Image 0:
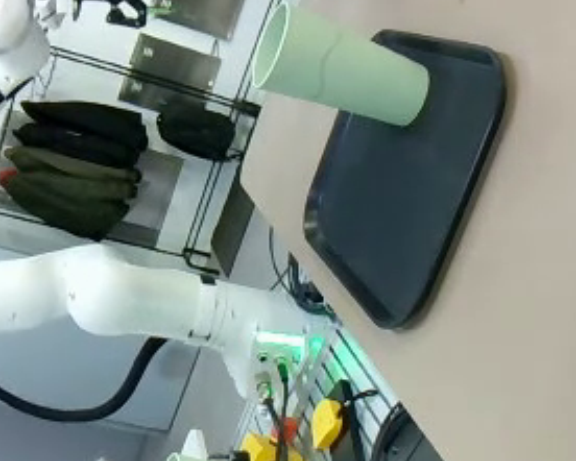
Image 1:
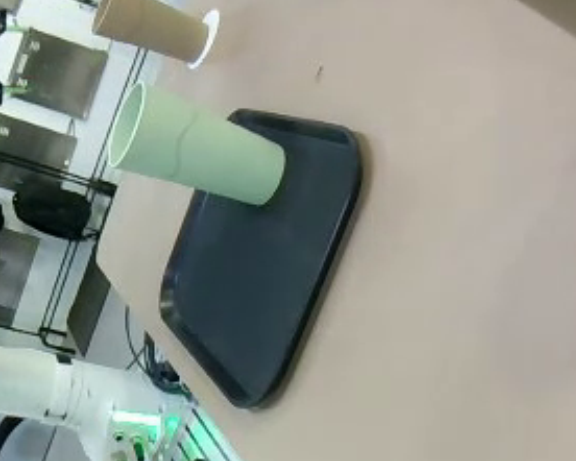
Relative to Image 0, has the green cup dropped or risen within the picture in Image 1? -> dropped
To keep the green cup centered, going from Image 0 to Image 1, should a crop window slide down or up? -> down
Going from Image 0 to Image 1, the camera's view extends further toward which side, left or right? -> right
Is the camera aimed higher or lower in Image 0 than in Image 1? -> lower
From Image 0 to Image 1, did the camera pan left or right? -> right
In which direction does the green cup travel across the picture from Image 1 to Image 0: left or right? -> right
